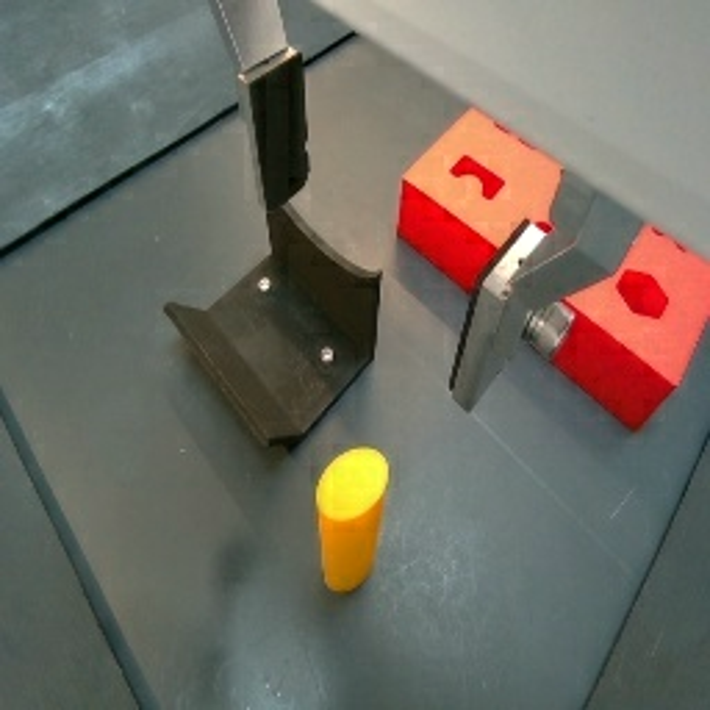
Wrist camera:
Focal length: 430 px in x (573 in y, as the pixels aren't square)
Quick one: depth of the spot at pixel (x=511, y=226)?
33.9cm.
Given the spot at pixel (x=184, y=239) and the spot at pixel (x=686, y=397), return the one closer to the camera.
The spot at pixel (x=686, y=397).
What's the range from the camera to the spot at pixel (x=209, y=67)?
47.2cm.
